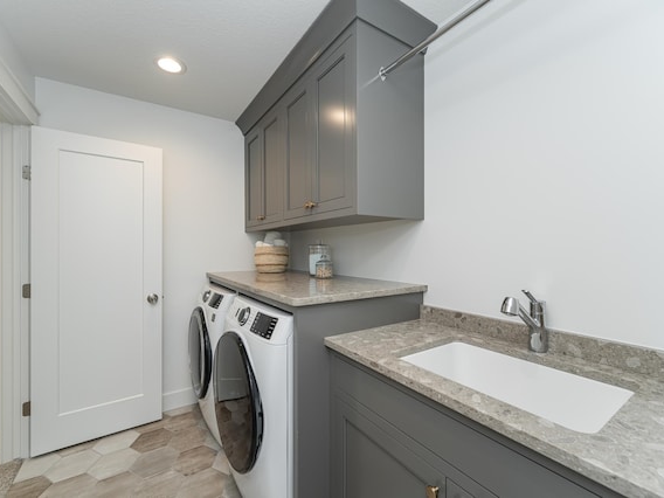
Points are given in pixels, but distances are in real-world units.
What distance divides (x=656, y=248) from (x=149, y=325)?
8.71 ft

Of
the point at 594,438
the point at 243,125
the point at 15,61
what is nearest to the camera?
the point at 594,438

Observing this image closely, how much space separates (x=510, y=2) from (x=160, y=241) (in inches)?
94.5

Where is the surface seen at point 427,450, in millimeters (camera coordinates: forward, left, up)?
(840, -262, -562)

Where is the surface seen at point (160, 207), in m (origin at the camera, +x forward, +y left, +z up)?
(2.16, 1.27, 0.31)

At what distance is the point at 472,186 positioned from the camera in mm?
1383

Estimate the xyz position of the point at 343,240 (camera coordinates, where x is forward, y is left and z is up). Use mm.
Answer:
(2149, -73, 61)

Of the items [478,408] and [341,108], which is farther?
[341,108]

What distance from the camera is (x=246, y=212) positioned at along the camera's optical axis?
2685mm

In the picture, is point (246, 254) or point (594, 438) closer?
point (594, 438)

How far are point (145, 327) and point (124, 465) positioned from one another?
82cm

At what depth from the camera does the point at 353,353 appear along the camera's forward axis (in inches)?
42.3

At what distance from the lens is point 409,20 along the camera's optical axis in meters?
1.44

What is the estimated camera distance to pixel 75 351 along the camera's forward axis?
1.89m

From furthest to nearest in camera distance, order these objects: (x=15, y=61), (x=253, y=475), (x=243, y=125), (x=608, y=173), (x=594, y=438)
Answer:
(x=243, y=125) > (x=15, y=61) > (x=253, y=475) > (x=608, y=173) > (x=594, y=438)

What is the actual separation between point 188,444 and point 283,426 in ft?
3.89

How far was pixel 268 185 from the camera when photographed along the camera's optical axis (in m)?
2.22

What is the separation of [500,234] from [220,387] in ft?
5.04

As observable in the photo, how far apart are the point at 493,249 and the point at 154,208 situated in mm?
2183

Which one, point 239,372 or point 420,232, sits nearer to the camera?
point 239,372

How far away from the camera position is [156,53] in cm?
170

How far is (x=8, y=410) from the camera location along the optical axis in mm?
1720

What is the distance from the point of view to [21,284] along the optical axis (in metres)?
1.75
